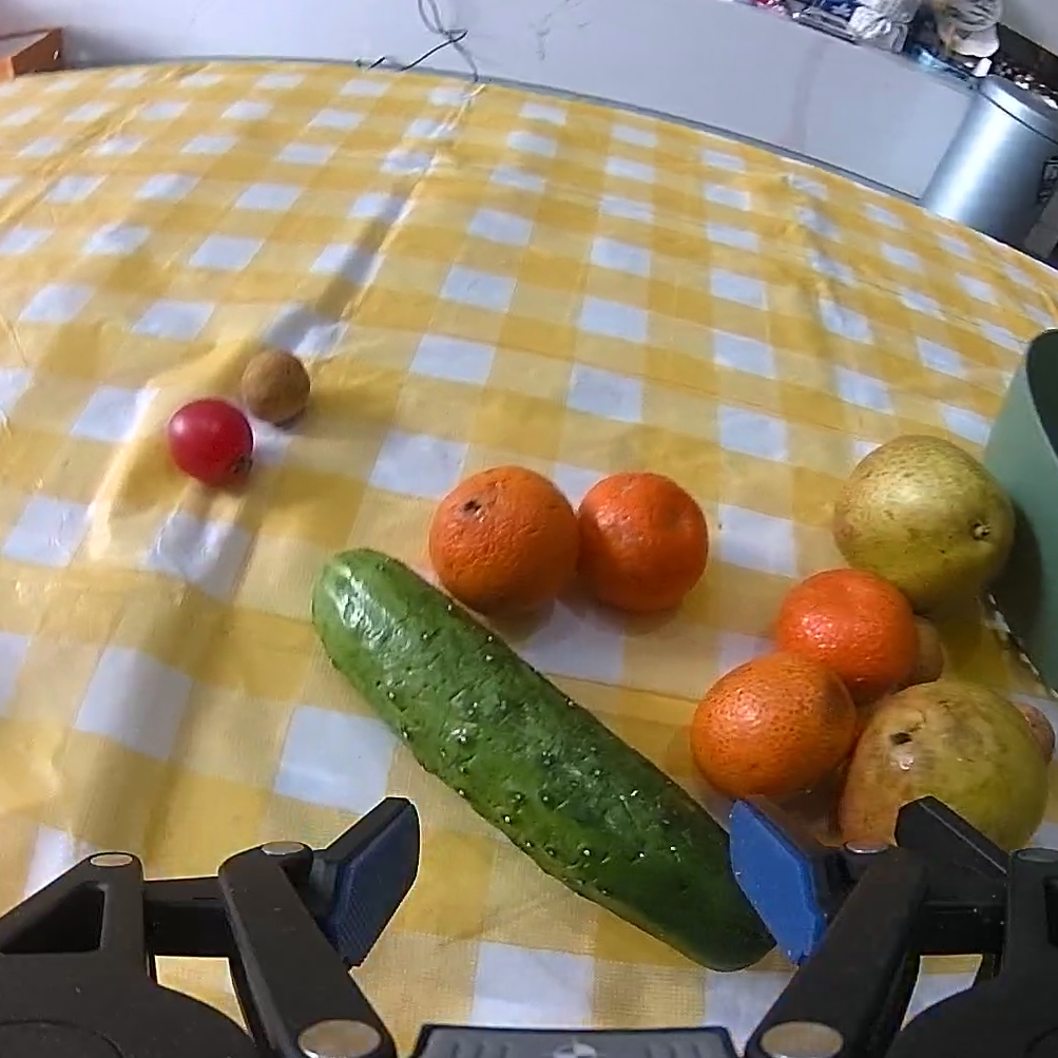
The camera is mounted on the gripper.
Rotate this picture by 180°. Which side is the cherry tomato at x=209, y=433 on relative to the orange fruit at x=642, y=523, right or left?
right

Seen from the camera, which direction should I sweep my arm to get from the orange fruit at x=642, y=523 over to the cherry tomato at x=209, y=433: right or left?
left

